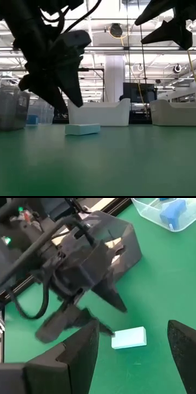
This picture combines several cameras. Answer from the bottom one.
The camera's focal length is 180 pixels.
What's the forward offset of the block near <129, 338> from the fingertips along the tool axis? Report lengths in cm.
The axial distance from the jaws to the block near <129, 338> is 17.0 centimetres.
